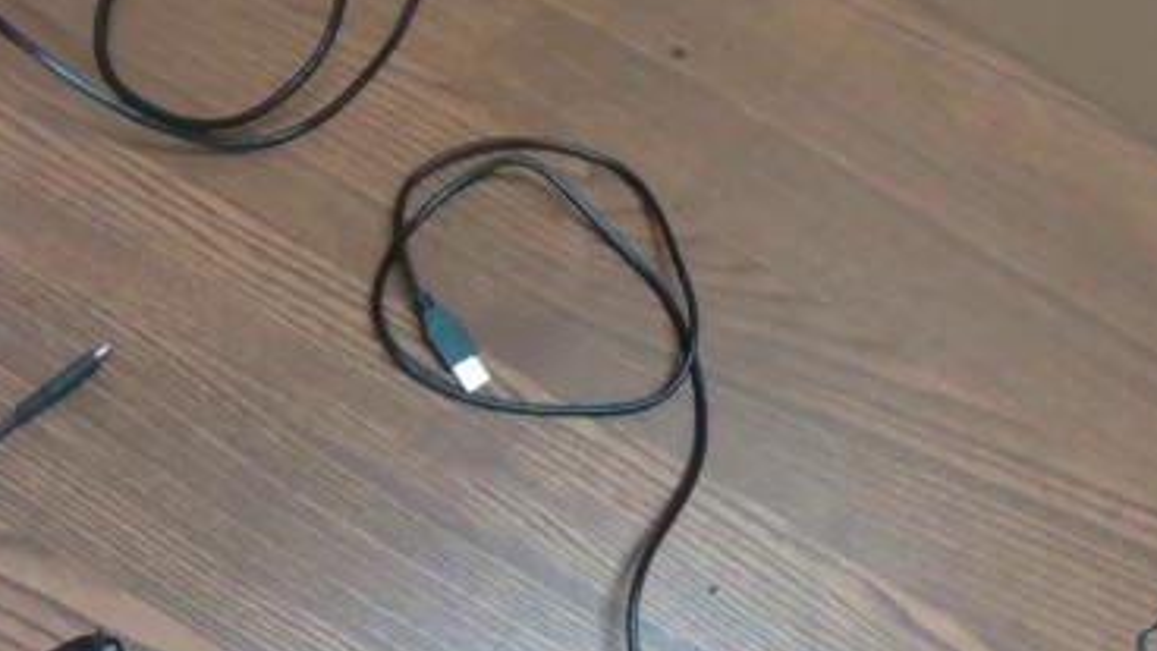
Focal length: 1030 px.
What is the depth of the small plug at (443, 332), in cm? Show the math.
Physical size ≈ 4.7 cm
Edge pixels: (423, 302), (481, 388)
Size in pixels = sqrt((481 - 423)^2 + (388 - 302)^2) = 104 px
Distance = focal length * physical size / size in pixels = 1030 * 4.7 / 104 = 46.5 cm
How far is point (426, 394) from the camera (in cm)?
44.8
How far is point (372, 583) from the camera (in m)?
0.408
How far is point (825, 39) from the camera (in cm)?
61.7
